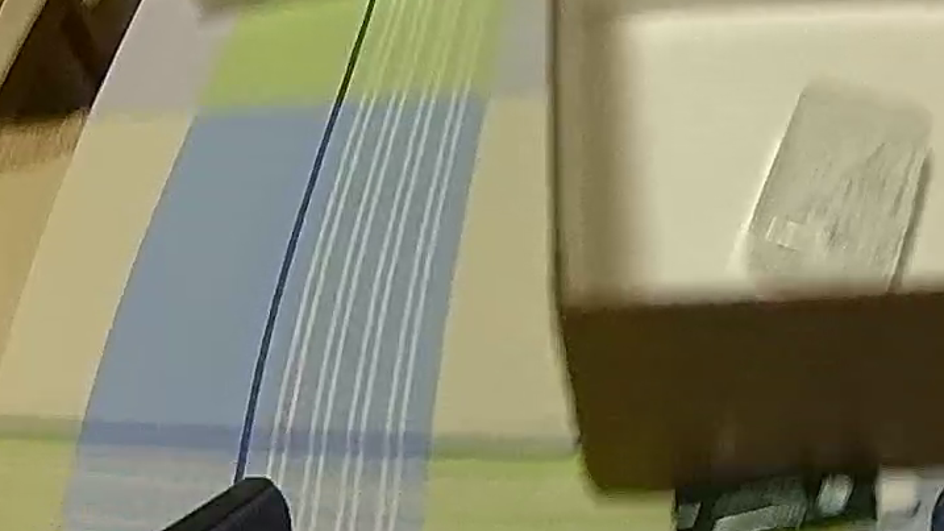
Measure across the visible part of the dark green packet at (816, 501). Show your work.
Real size ~ 8.3 cm
Endpoints: (674, 519), (918, 489)
Apparent size = sqrt((918 - 674)**2 + (519 - 489)**2) = 246 px
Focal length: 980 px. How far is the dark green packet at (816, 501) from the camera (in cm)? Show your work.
Distance from the camera = focal length * real size / apparent size = 980 * 8.3 / 246 = 33.1 cm
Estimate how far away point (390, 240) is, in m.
0.395
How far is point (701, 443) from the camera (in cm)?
29.5
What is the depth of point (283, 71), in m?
0.458
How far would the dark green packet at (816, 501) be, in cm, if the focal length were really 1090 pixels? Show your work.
Distance from the camera = focal length * real size / apparent size = 1090 * 8.3 / 246 = 36.8 cm
